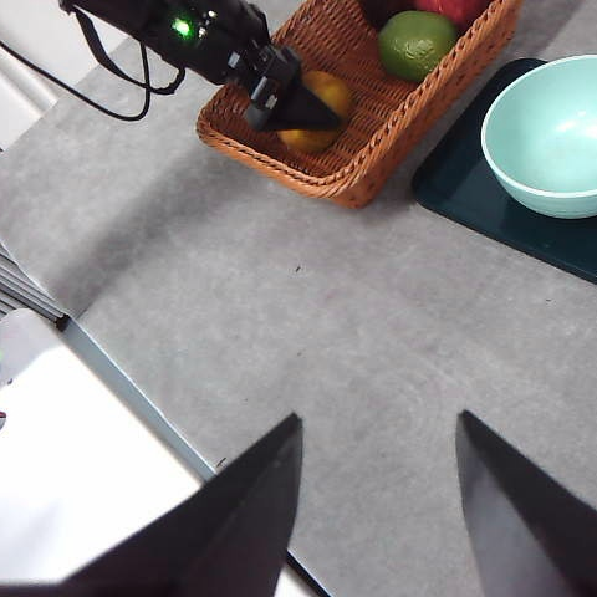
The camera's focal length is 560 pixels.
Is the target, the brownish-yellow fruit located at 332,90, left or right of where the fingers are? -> left
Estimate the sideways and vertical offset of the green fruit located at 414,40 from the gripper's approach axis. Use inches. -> 1.2 in right, 4.0 in up
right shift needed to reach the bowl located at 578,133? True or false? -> true
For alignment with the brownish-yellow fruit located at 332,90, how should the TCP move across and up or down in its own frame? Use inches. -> 1.4 in left, 2.5 in up
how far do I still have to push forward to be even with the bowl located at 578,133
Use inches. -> roughly 12.8 in
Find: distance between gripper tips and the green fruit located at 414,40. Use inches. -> roughly 16.2 in
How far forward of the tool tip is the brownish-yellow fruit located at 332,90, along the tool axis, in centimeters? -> roughly 39.0 cm
